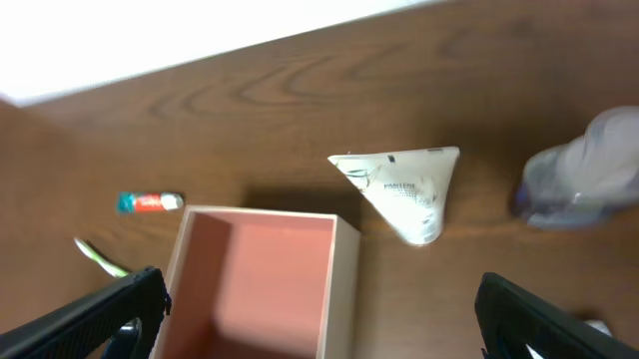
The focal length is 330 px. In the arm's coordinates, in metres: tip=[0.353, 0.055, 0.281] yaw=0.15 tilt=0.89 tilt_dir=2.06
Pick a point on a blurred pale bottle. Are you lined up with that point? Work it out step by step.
Blurred pale bottle: at (579, 179)
Where the gripper would land if lowered straight down: (421, 307)
Offset right in the picture ~ 0.128 m
Offset up in the picture ~ 0.082 m
Picture right, in the arm's axes = (cos(yaw), sin(yaw)) = (cos(0.15), sin(0.15)) = (0.989, 0.149)
Picture up, in the arm's axes = (-sin(yaw), cos(yaw)) = (-0.149, 0.989)
Move = offset right * picture right + offset up * picture up = 0.128 * (0.989, 0.149) + 0.082 * (-0.149, 0.989) = (0.114, 0.100) m
New position = tip + move = (0.353, 0.055) + (0.114, 0.100) = (0.467, 0.155) m
Distance to move = sqrt(0.114**2 + 0.100**2) = 0.152 m
Lined up (within 0.02 m)? 0.152 >= 0.02, so no
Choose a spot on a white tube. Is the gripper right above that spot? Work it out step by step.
White tube: at (404, 189)
Where the gripper would land if lowered straight down: (421, 307)
Offset right in the picture ~ 0.014 m (as if seen from straight overhead; perspective puts the point's pixel left of the landing spot)
Offset up in the picture ~ 0.074 m
Picture right, in the arm's axes = (cos(yaw), sin(yaw)) = (cos(0.15), sin(0.15)) = (0.989, 0.149)
Picture up, in the arm's axes = (-sin(yaw), cos(yaw)) = (-0.149, 0.989)
Move = offset right * picture right + offset up * picture up = 0.014 * (0.989, 0.149) + 0.074 * (-0.149, 0.989) = (0.003, 0.075) m
New position = tip + move = (0.353, 0.055) + (0.003, 0.075) = (0.356, 0.130) m
Distance to move = sqrt(0.003**2 + 0.075**2) = 0.075 m
Lined up (within 0.02 m)? 0.075 >= 0.02, so no
